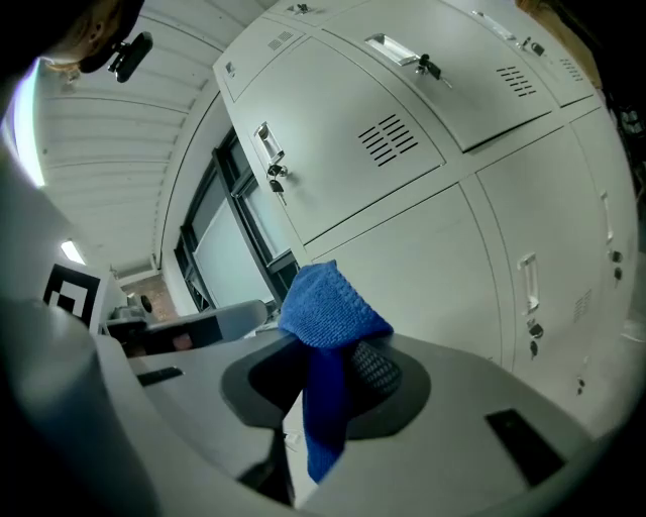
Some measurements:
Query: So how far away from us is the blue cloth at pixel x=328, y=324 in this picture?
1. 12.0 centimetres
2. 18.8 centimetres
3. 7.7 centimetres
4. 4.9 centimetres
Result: 3
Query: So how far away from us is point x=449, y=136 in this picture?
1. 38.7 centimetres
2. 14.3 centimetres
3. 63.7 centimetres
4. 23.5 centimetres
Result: 2
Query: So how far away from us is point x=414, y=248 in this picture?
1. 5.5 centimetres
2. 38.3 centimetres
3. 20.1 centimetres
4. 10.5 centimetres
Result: 3
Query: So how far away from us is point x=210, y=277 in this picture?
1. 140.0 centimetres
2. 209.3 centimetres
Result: 2
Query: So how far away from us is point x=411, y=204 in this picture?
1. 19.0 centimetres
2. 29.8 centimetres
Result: 1
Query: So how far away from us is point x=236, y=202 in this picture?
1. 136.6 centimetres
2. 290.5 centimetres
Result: 1
